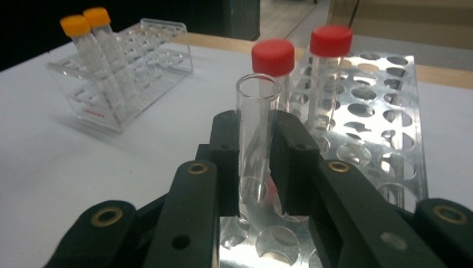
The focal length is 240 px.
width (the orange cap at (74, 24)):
2 cm
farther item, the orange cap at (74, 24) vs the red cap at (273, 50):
The orange cap
